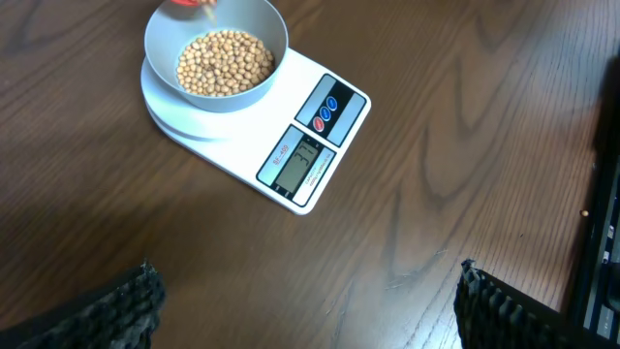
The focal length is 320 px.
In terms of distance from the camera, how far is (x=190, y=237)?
294mm

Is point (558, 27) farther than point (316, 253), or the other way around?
point (558, 27)

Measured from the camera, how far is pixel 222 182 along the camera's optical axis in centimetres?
31.4

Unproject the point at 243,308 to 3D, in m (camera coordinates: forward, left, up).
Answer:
(0.280, 0.062, -0.120)

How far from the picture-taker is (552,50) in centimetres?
42.3

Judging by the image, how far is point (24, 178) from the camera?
295 millimetres

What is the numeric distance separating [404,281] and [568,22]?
0.445 m

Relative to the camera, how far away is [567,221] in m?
0.344

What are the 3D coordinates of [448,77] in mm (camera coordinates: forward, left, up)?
(389, -168, 121)

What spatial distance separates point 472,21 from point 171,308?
0.494 meters

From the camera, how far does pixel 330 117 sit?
331mm

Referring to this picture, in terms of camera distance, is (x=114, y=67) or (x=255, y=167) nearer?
(x=255, y=167)

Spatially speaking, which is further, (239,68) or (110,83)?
(110,83)

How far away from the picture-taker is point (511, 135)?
372mm

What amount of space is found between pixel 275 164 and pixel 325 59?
0.507 ft

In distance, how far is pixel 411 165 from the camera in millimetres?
344

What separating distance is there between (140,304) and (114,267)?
9.25 inches

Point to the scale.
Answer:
(302, 79)

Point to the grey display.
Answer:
(302, 162)
